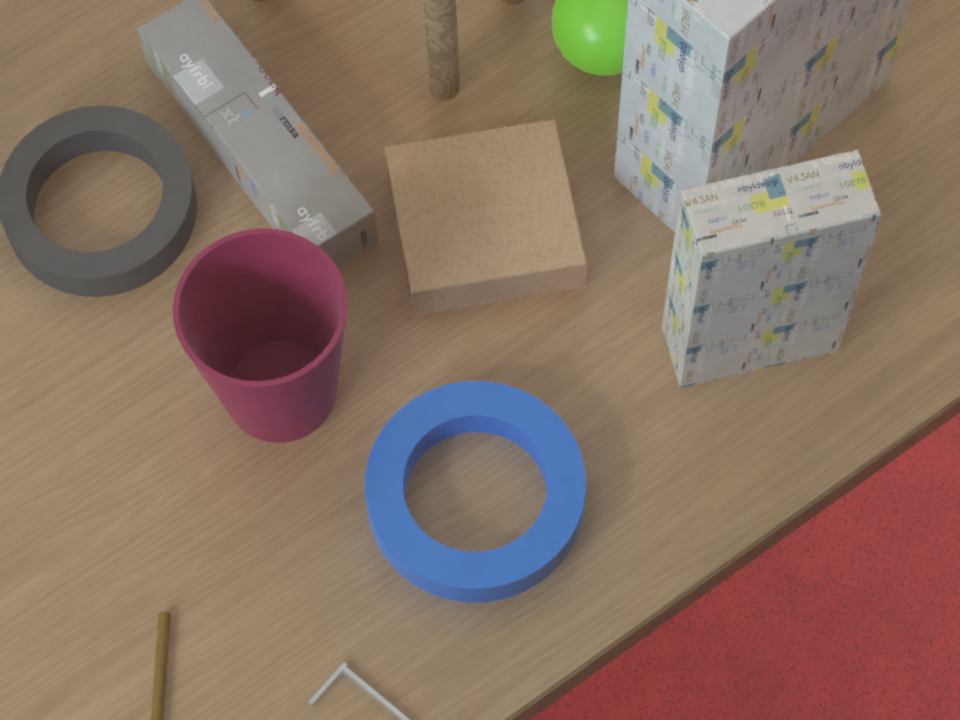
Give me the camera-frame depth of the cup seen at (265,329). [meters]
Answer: about 1.23 metres
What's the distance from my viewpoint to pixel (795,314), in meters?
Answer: about 1.18 metres
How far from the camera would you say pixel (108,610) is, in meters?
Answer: about 1.19 metres
